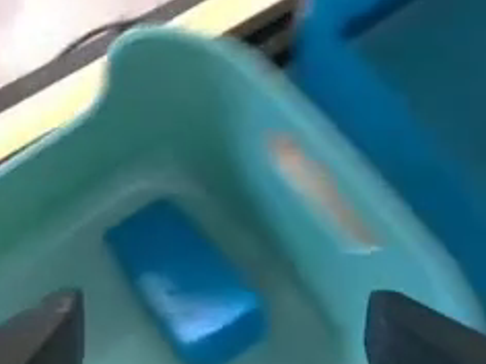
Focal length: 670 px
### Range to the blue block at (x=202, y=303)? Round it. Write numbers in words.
twenty-three centimetres

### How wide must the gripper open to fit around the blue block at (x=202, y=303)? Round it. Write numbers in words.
three centimetres

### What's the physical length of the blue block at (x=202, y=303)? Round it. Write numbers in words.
six centimetres

